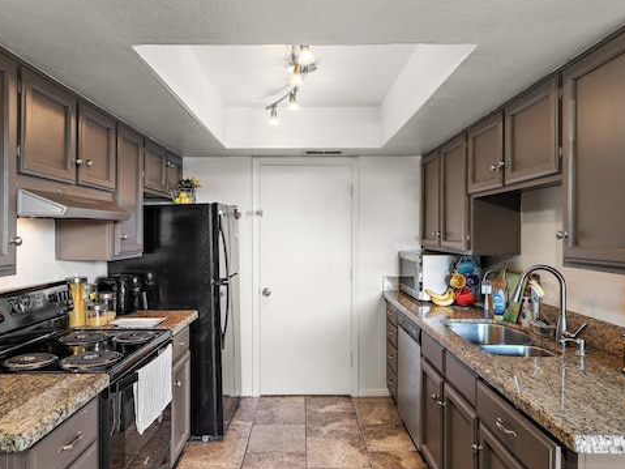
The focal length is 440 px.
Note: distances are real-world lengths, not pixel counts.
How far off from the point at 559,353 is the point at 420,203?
6.89 feet

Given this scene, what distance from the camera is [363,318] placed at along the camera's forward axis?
3987mm

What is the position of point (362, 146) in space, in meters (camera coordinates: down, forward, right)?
(-0.71, 3.59, 0.40)

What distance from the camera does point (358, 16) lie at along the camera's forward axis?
1386mm

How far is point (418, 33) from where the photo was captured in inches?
59.3

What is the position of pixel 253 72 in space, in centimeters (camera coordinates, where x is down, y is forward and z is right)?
(-104, 285, -38)

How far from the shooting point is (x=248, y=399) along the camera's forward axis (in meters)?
3.90

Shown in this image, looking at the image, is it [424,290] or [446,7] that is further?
[424,290]

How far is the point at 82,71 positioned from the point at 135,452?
1.67 meters

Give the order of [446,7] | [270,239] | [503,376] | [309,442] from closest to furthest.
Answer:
[446,7], [503,376], [309,442], [270,239]

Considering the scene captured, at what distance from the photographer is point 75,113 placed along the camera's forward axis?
2.11 m

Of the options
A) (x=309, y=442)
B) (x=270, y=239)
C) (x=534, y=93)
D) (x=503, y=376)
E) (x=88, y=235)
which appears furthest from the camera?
(x=270, y=239)

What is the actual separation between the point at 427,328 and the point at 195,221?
1.70 metres

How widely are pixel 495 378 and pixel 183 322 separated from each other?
6.10ft

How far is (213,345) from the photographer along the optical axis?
3.09m

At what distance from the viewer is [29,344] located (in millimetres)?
2100

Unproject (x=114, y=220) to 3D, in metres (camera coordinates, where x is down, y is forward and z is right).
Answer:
(-0.08, 2.40, -1.09)

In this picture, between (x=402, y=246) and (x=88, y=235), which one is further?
(x=402, y=246)

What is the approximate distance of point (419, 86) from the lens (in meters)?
2.44

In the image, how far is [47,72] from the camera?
6.06 ft

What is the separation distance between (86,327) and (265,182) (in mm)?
1952

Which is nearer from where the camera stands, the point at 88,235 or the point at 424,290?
the point at 88,235

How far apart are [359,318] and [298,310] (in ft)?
1.83
